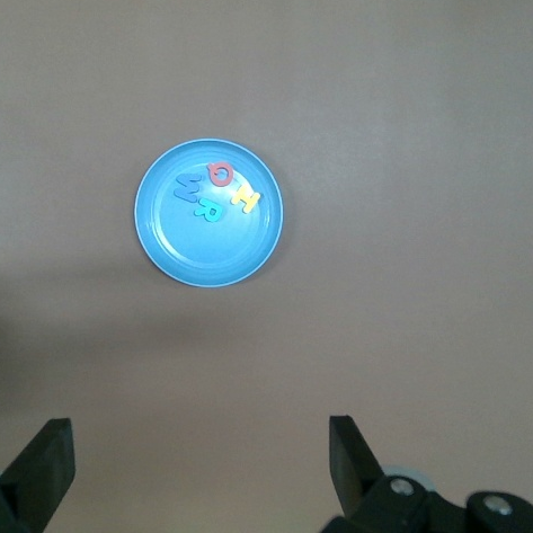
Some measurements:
camera depth of the blue plate at (x=210, y=209) - 0.598 m
the blue plate at (x=210, y=209) est. width - 0.198 m
